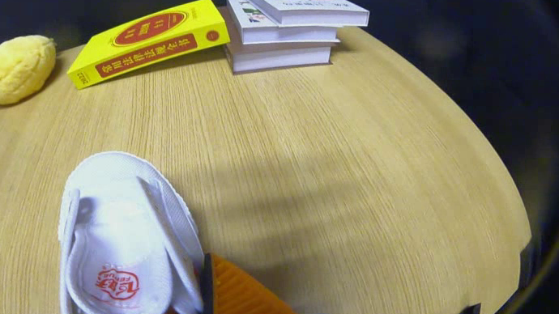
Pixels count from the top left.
The distance of pixel (252, 63) from the wooden table located at (318, 171) is about 0.203 m.
Of the yellow plush located at (16, 69) and the white shoe located at (126, 236), the shallower in depth is the white shoe.
The z-distance from the camera to the wooden table located at (318, 171) is 0.255 m.
The distance between the lens and the yellow book located at (147, 42) is 0.311 m.
The range from the camera to pixel (191, 299) is 0.097 m.
Pixel (338, 193) and pixel (252, 63) differ in depth, and the closer of them is pixel (338, 193).
distance from the yellow book located at (147, 42) to the yellow plush located at (16, 69) is roughly 0.238 m
